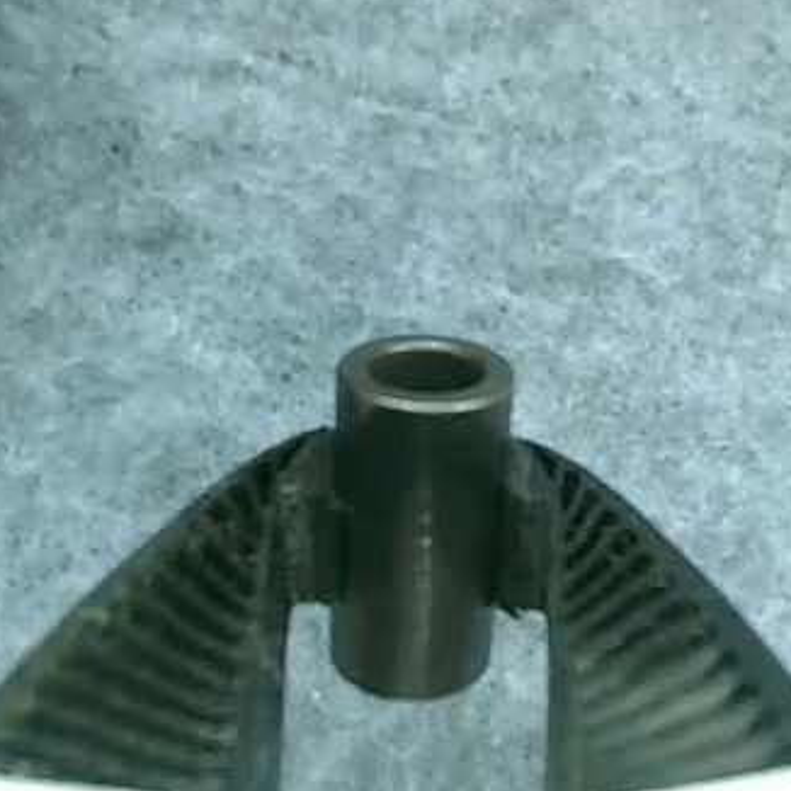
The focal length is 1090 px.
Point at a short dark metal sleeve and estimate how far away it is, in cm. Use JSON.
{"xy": [420, 437], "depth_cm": 10.8}
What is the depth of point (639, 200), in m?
0.160
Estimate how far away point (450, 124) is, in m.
0.160
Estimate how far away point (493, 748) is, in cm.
15.2
